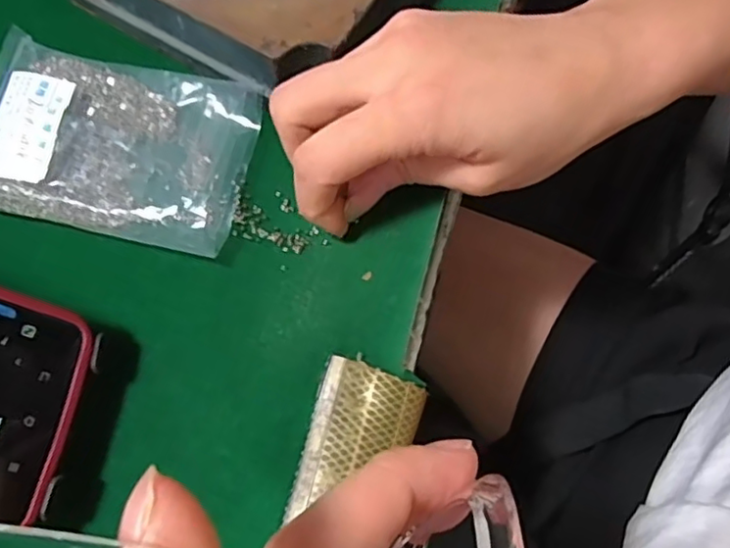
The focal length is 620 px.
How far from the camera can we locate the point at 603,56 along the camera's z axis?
0.225 meters

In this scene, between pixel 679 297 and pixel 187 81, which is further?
pixel 679 297

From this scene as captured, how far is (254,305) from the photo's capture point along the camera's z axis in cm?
25.3

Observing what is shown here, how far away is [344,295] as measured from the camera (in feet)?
0.832

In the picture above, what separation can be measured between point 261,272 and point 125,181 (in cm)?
6.9

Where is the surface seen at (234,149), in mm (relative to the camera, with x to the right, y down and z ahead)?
(-56, -52, 273)

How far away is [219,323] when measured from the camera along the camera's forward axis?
0.250 m

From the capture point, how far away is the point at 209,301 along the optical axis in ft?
0.829

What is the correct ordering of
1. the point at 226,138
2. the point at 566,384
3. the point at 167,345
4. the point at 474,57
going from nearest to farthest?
the point at 474,57 → the point at 167,345 → the point at 226,138 → the point at 566,384

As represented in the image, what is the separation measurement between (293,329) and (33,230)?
0.381 feet

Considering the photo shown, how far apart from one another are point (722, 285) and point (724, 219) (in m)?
0.147

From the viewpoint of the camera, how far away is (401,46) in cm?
22.3

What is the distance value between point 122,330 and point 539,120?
176mm

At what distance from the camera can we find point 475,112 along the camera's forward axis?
21.3cm

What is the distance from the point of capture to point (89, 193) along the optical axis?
0.838ft

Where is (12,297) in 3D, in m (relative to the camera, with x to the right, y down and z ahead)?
(-0.120, 0.009, 0.211)

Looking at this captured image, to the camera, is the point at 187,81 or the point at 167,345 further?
the point at 187,81

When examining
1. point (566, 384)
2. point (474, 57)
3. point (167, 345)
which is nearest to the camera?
point (474, 57)

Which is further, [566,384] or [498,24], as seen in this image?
[566,384]

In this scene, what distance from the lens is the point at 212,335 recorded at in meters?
0.247

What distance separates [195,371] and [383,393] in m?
0.074

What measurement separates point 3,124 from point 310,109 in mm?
129

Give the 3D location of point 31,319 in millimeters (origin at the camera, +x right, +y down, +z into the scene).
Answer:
(-115, 16, 214)
